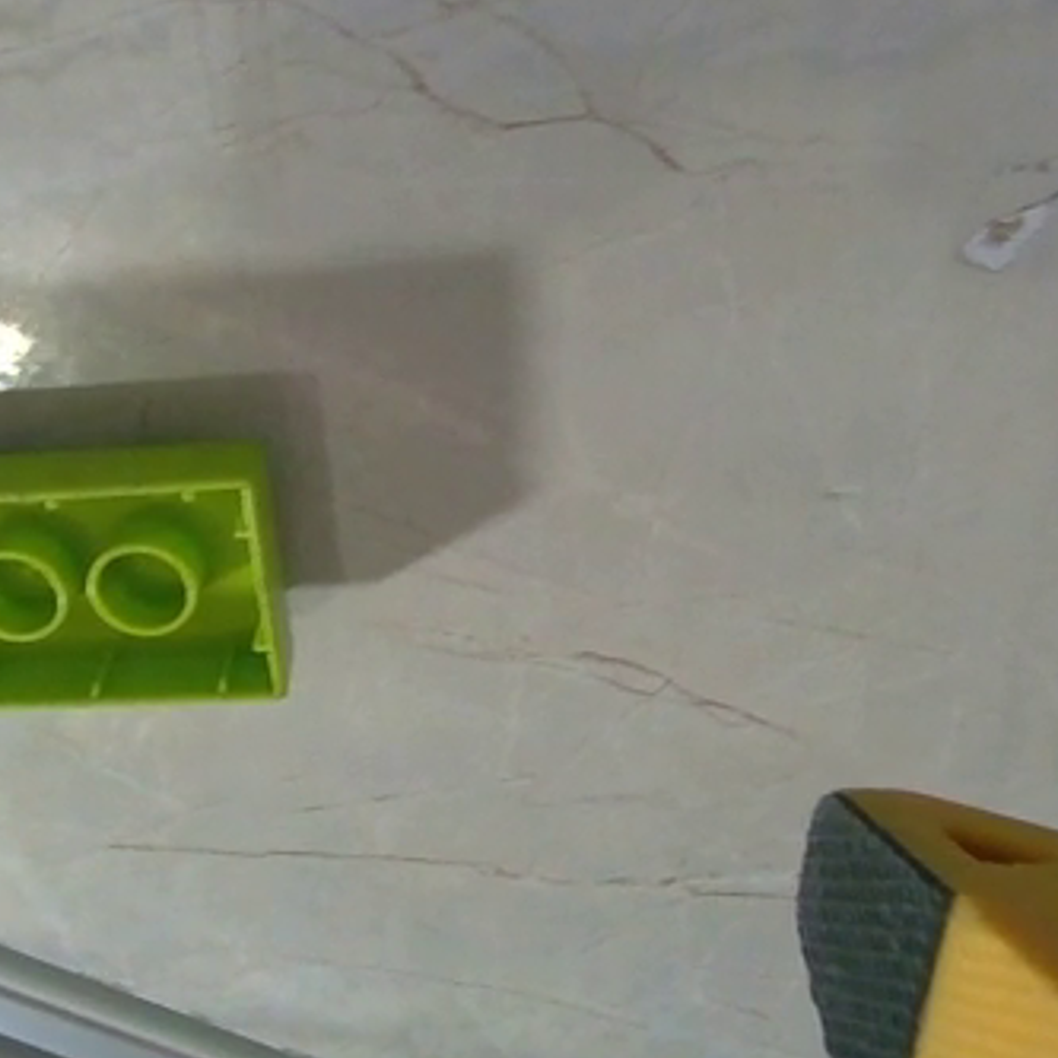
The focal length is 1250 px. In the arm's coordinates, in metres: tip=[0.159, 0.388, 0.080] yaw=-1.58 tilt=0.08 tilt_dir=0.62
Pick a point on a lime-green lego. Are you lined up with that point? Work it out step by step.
Lime-green lego: at (11, 583)
Spot straight below the gripper: (400, 467)
Error right in the image ≈ -0.048 m
Error up in the image ≈ -0.012 m
Image right, in the arm's axes = (cos(yaw), sin(yaw)) = (cos(-1.58), sin(-1.58)) = (-0.009, -1.000)
Image up, in the arm's axes = (-sin(yaw), cos(yaw)) = (1.000, -0.009)
Move = error right × image right + error up × image up = -0.048 × (-0.009, -1.000) + (-0.012) × (1.000, -0.009) = (-0.012, 0.048) m
Target = tip + move = (0.159, 0.388) + (-0.012, 0.048) = (0.147, 0.436) m
Distance to move = √((-0.012)² + 0.048²) = 0.049 m
Lined up (within 0.02 m)? 0.049 ≥ 0.02, so no
